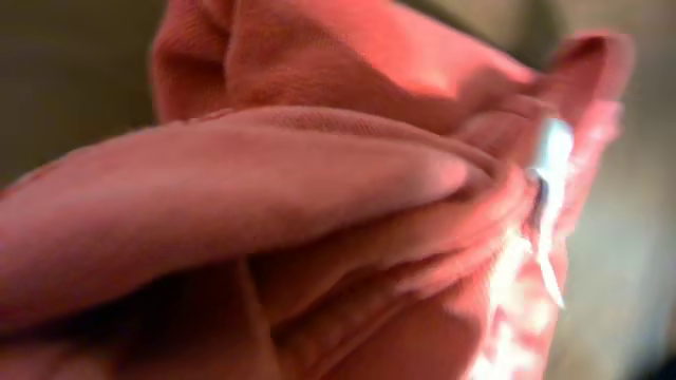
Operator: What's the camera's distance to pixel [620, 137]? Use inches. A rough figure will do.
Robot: The depth is 10 inches.
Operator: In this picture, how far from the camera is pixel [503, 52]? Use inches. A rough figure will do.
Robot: The camera is 7 inches from pixel [503, 52].
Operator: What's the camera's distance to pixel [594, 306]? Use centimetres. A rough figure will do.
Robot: 29 centimetres or so.
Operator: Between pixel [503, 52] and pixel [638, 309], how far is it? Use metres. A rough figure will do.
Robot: roughly 0.35 metres
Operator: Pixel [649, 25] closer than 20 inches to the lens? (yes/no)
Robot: Yes.
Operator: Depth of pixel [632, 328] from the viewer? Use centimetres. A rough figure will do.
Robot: I'd say 35 centimetres.
